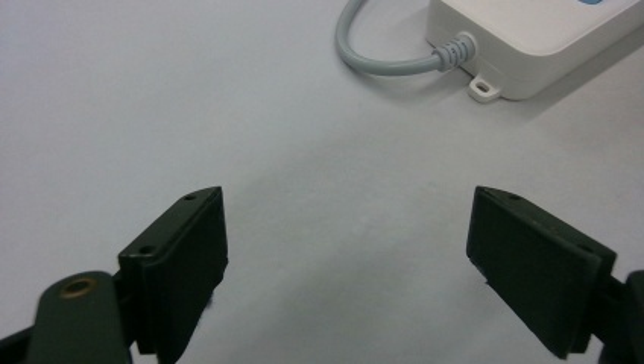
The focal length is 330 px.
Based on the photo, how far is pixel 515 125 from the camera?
0.500 ft

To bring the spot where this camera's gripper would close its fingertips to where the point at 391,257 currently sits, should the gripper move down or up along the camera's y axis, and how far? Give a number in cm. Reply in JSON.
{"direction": "down", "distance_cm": 2.3}

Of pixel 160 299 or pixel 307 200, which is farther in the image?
pixel 307 200

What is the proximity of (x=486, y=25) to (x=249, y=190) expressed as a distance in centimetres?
13.1

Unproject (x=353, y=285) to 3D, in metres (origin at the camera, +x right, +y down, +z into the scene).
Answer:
(0.012, 0.041, 0.129)

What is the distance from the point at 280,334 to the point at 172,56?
182 mm

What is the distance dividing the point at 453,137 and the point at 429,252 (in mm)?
58

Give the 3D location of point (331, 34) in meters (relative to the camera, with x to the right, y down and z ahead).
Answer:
(0.006, -0.090, 0.200)

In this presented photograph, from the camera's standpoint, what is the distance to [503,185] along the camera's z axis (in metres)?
0.139

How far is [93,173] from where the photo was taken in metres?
0.173

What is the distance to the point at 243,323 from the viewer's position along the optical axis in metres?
0.128

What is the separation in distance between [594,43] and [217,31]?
0.678 feet

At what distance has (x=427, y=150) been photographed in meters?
0.153

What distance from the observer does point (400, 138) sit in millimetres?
158

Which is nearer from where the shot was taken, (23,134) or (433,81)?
(433,81)

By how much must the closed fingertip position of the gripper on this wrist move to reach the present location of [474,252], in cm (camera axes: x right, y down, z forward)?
(3.4, 1.3, -2.0)

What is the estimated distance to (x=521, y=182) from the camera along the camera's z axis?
139 mm

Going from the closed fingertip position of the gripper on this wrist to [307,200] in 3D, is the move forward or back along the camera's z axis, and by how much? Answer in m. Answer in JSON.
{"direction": "forward", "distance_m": 0.036}

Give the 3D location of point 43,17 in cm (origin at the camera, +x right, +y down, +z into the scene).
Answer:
(-21.6, -12.8, 25.4)

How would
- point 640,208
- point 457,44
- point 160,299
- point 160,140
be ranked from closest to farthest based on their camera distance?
1. point 160,299
2. point 640,208
3. point 457,44
4. point 160,140

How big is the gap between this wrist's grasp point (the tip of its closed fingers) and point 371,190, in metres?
0.036

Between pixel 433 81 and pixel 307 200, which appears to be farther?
pixel 433 81

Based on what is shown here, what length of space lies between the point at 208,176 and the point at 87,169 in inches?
2.81

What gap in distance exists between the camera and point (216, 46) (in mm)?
210

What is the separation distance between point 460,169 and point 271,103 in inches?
4.03

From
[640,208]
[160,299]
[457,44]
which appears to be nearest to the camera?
[160,299]

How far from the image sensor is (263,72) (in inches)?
7.57
